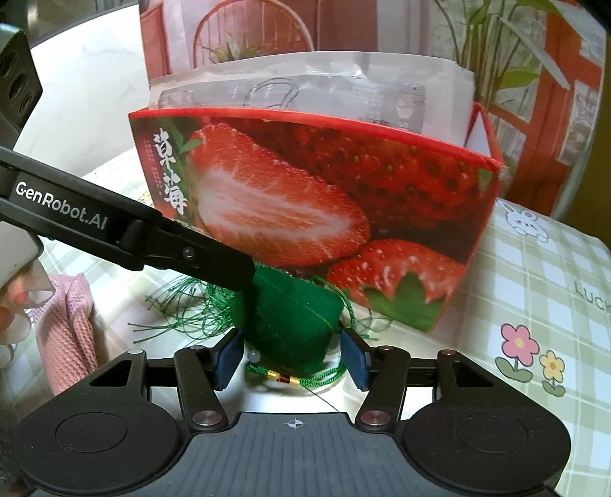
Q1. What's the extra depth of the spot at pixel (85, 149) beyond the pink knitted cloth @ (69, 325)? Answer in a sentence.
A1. It's 715 mm farther away.

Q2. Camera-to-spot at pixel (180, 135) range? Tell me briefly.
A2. 197 mm or so.

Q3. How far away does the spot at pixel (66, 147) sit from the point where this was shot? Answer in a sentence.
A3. Its depth is about 821 mm.

